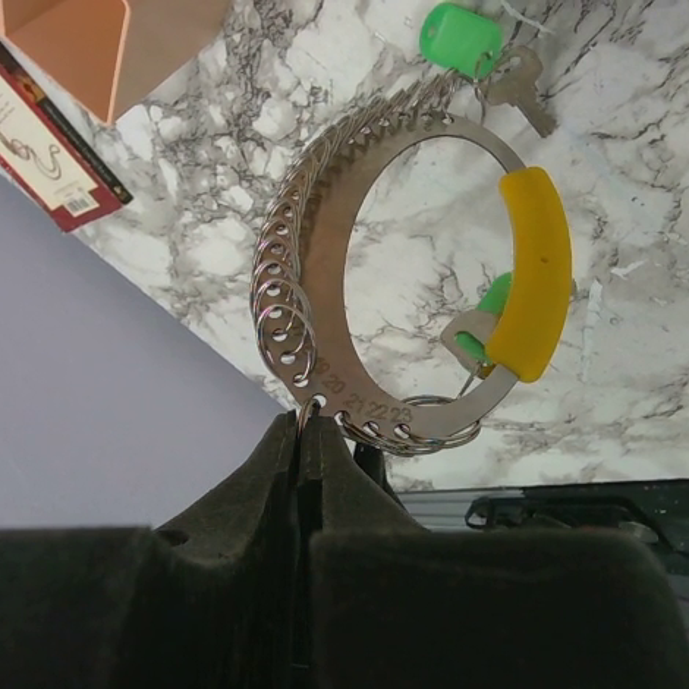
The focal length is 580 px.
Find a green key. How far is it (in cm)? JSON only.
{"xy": [461, 40], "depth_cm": 22.6}
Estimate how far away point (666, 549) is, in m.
0.478
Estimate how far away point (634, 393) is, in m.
0.363
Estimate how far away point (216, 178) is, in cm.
42.5
